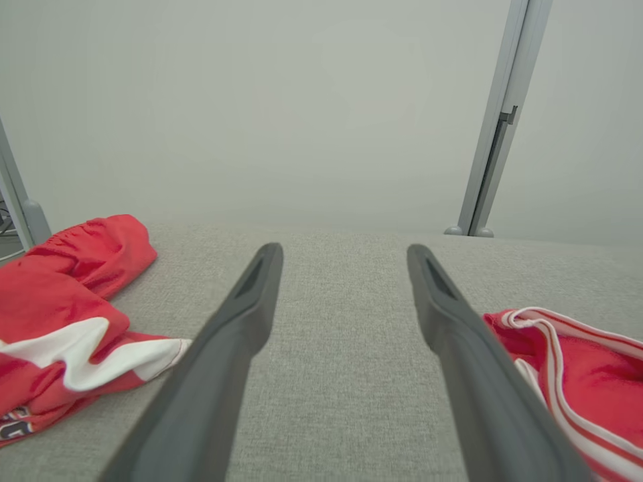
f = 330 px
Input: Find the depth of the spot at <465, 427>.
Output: Depth: 6.2 cm.
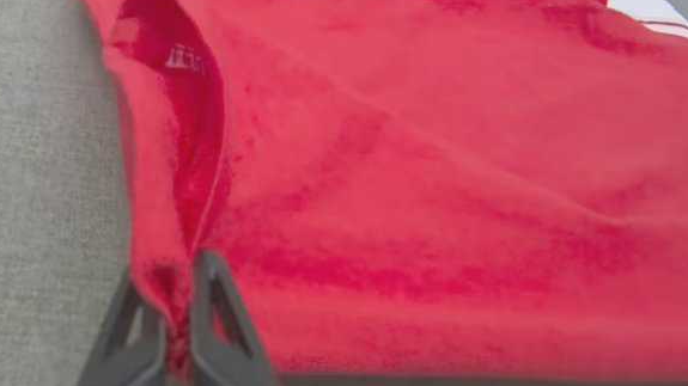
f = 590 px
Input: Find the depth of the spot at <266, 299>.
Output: Depth: 12.8 cm.
